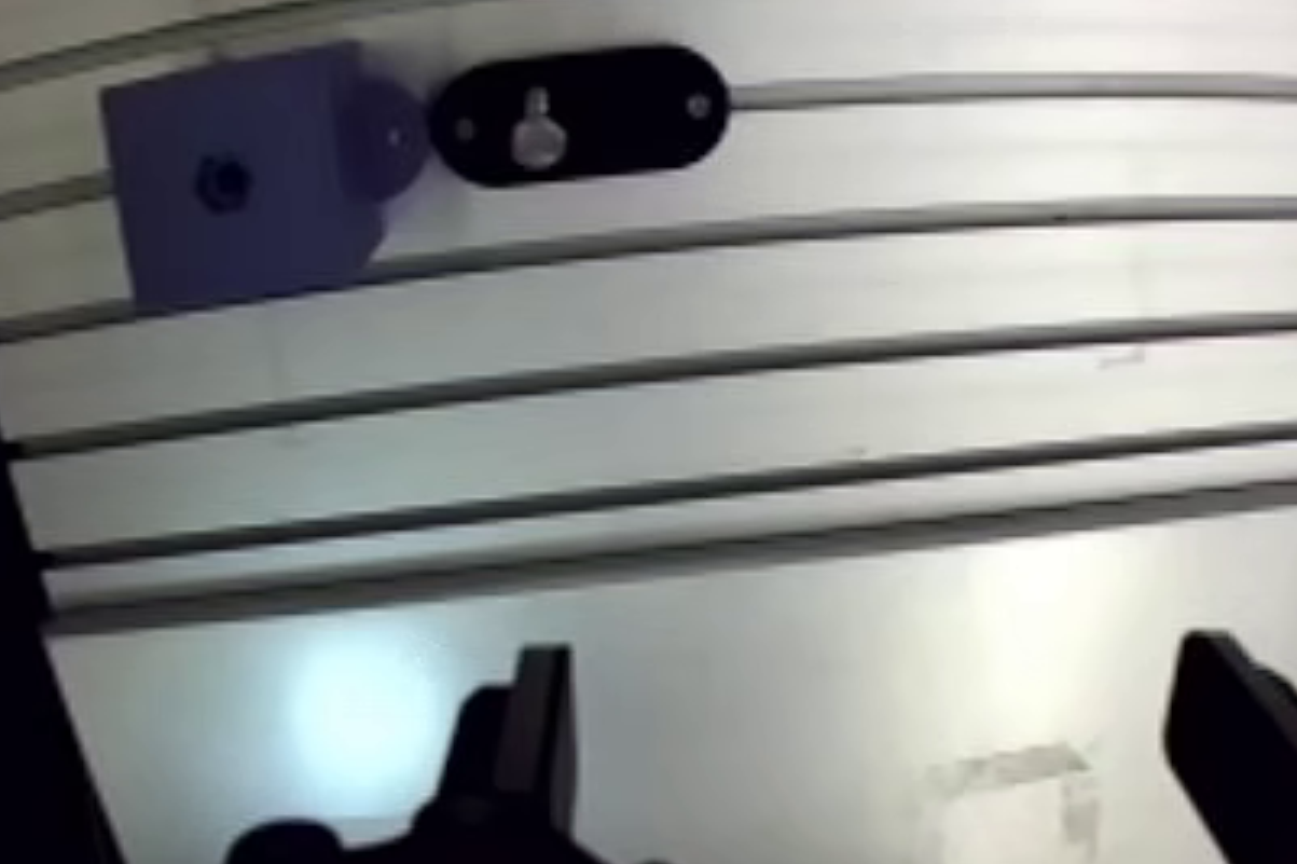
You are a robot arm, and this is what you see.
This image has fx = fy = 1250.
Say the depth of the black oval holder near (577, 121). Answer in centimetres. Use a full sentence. The depth of the black oval holder near (577, 121) is 41.8 cm.
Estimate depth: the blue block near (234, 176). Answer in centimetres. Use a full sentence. The estimated depth of the blue block near (234, 176) from the camera is 37.1 cm.
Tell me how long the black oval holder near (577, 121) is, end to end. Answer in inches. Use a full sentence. From one end to the other, the black oval holder near (577, 121) is roughly 4.2 in.
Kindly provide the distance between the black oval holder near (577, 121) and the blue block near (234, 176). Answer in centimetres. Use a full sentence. The actual distance between the black oval holder near (577, 121) and the blue block near (234, 176) is close to 12.1 cm.
